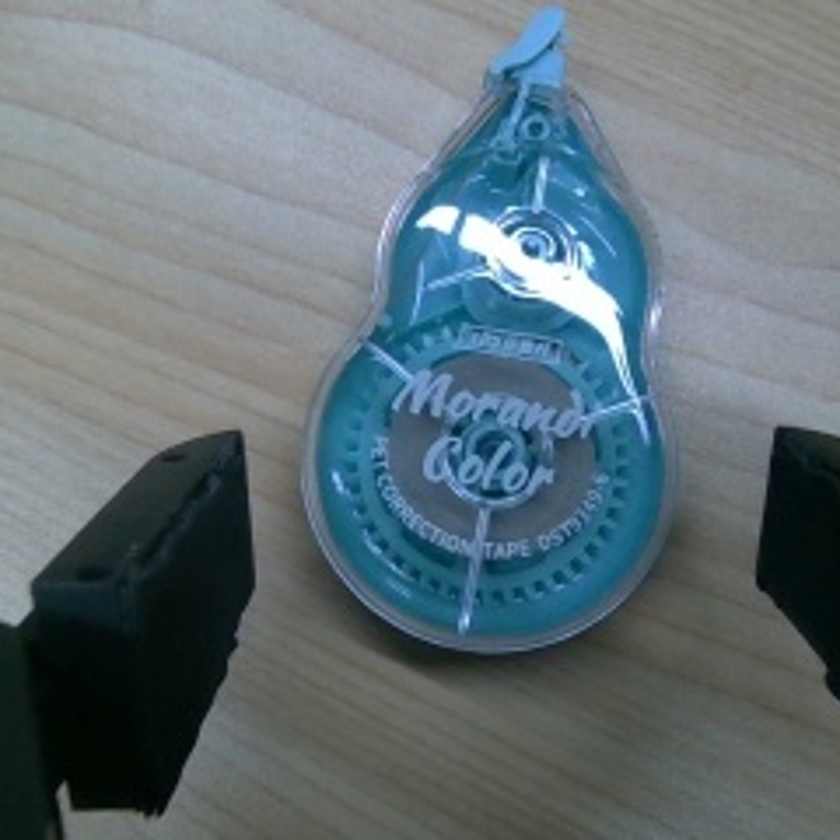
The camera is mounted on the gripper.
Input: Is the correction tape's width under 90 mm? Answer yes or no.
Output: yes
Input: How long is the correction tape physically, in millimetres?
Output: Estimated 84 mm.
